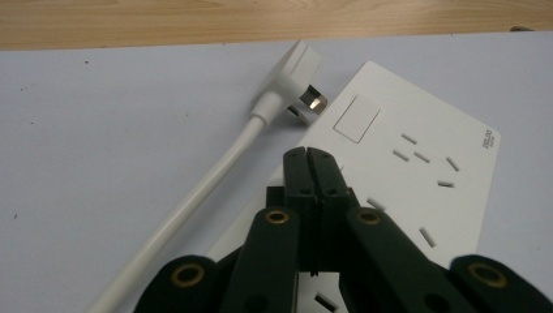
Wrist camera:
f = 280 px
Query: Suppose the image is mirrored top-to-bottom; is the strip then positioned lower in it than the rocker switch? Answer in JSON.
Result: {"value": "no"}
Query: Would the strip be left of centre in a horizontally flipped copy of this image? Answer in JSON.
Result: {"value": "yes"}
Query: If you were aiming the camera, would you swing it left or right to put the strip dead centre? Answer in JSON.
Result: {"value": "right"}
